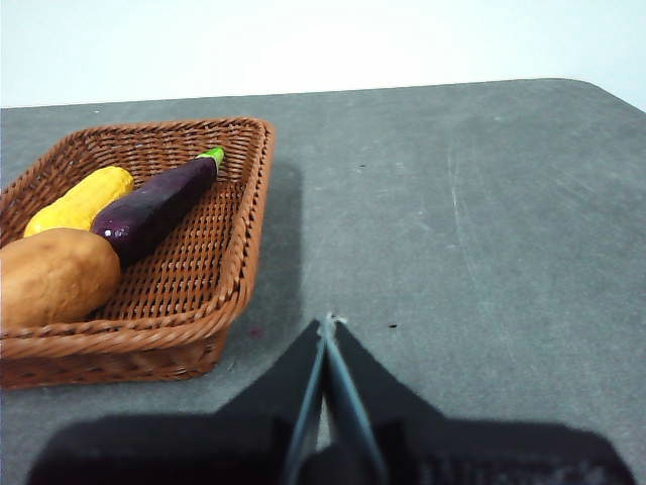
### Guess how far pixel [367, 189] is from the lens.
approx. 0.447 m

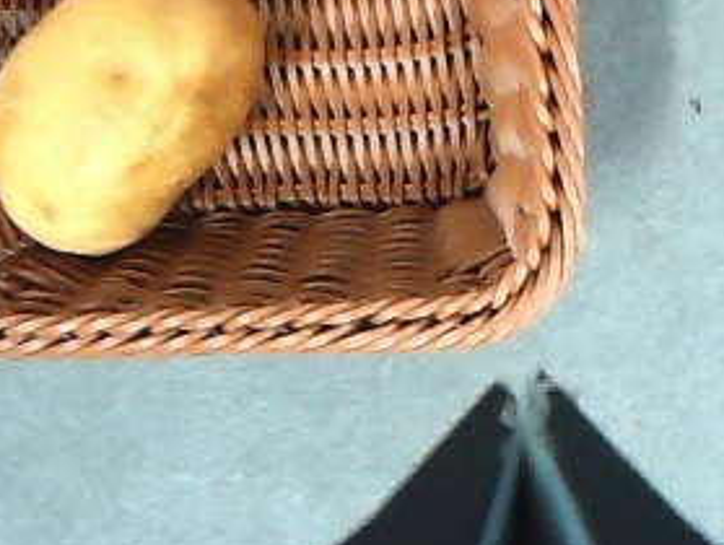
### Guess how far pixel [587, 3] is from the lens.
approx. 0.343 m

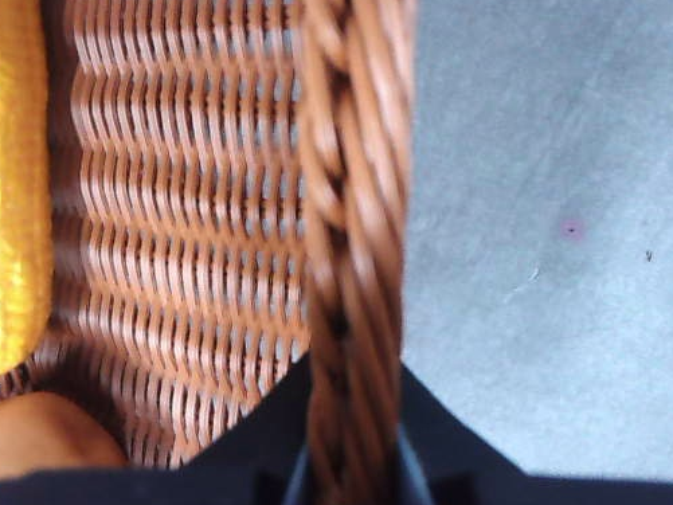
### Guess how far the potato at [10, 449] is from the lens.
approx. 0.183 m

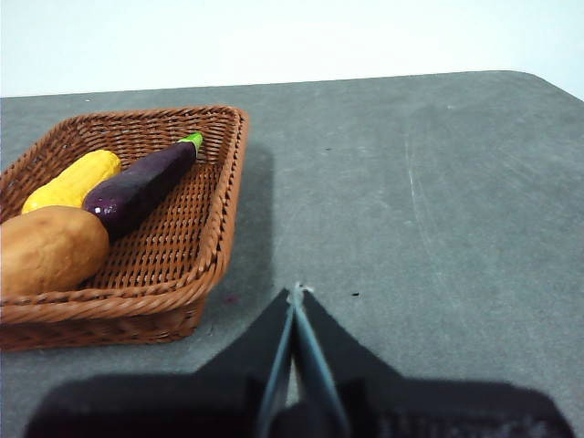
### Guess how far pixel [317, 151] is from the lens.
approx. 0.488 m

